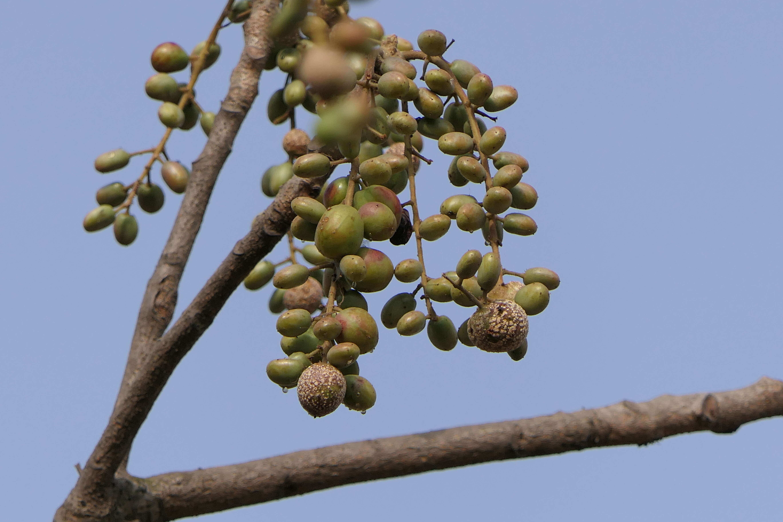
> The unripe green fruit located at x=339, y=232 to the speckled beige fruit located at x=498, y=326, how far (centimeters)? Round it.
5 centimeters
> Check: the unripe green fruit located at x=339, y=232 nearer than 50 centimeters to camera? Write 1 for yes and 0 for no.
1
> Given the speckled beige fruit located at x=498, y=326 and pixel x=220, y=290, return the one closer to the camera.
the speckled beige fruit located at x=498, y=326
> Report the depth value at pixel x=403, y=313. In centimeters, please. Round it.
38 centimeters
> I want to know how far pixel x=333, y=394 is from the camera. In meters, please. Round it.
0.35 meters
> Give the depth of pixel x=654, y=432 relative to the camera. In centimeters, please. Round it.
38 centimeters
